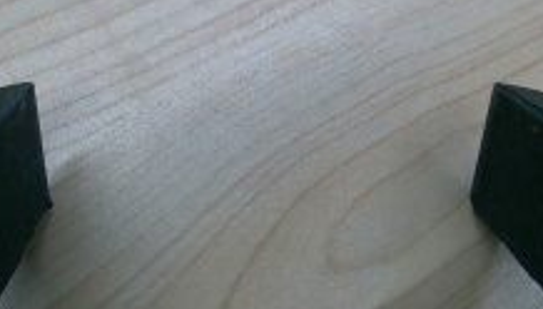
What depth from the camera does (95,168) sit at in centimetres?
10.3

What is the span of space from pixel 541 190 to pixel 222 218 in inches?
2.06

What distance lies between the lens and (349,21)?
0.12 m

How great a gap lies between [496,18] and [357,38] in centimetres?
3.2

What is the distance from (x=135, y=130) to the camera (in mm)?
106

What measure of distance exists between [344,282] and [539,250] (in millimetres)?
32

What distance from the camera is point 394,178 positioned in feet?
0.35

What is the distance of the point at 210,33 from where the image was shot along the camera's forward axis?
4.57 inches

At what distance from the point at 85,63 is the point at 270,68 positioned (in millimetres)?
39

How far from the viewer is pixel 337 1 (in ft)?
0.40

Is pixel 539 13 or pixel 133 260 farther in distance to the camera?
pixel 539 13

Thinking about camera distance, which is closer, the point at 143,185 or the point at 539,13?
the point at 143,185

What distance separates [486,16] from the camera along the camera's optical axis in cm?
12.4

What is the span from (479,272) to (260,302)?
0.132ft

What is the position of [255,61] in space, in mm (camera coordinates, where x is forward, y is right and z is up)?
(115, -4, 20)

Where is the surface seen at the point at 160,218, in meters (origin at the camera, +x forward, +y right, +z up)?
(0.100, -0.021, -0.012)

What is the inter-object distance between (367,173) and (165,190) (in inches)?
1.54

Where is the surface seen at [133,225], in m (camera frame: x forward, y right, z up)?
(0.099, -0.026, -0.013)

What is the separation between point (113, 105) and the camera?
0.11 meters

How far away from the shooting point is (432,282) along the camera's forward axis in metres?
0.10
